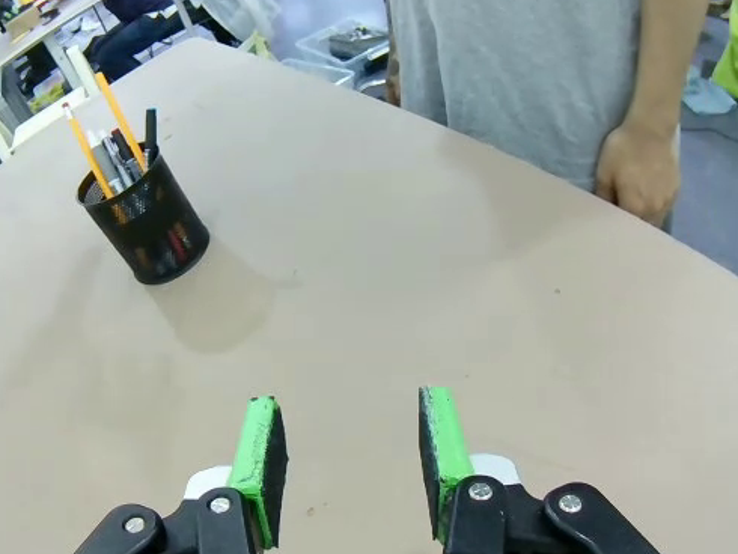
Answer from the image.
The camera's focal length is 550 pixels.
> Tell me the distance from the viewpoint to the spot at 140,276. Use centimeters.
46.1
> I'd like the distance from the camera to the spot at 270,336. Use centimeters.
38.4
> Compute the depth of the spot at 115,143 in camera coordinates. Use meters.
0.426
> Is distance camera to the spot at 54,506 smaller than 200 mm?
No.
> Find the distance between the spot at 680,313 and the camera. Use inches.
12.2
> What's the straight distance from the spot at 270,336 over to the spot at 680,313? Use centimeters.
28.0
